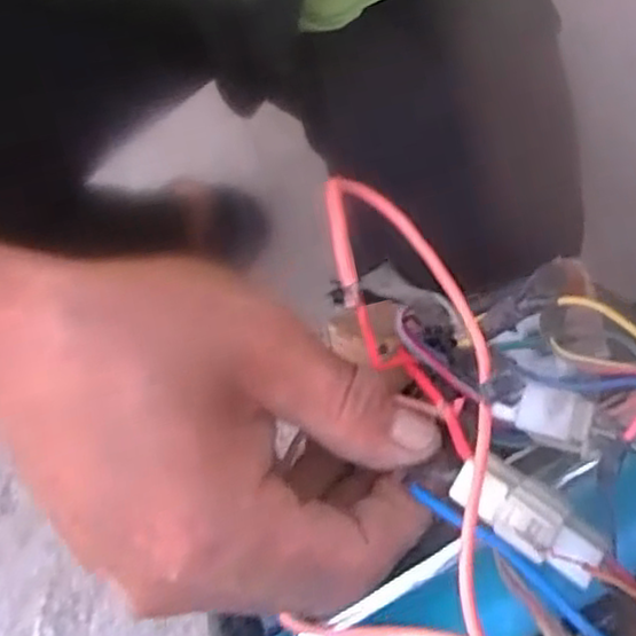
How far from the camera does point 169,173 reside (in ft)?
2.647

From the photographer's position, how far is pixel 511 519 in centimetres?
20.5

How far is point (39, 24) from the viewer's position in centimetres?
43.9

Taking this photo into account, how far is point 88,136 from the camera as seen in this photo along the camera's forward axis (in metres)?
0.460

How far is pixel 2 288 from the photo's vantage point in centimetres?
22.7

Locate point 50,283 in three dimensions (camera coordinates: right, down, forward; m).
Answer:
(-0.069, -0.012, 0.224)

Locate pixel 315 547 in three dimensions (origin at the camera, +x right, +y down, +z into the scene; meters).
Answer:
(0.002, 0.055, 0.214)

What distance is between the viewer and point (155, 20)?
0.468 metres

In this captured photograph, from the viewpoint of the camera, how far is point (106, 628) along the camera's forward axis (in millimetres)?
788

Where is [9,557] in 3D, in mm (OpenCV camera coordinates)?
(-263, 198, 814)

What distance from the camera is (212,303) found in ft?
0.734

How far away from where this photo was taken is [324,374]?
22.7 centimetres
